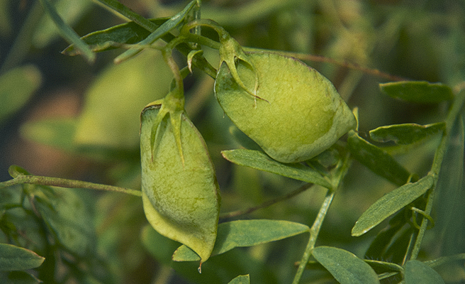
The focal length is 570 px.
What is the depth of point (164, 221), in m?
0.049
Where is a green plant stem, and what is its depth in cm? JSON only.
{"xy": [266, 202], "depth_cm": 5.6}
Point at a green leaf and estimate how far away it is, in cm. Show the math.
Location: (245, 236)
Opposite edges: (173, 254), (306, 226)
Size in the image = √((306 - 173)² + (254 - 226)²) = 136 px
Physical size ≈ 1.2 cm
Depth = focal length · physical size / size in the image = 570 · 1.2 / 136 = 5.0 cm
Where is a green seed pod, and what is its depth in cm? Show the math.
Location: (178, 180)
Opposite edges: (157, 105), (201, 261)
Size in the image = √((201 - 157)² + (261 - 105)²) = 162 px
Physical size ≈ 1.3 cm
Depth = focal length · physical size / size in the image = 570 · 1.3 / 162 = 4.6 cm
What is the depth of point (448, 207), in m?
0.054
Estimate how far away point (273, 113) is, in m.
0.047
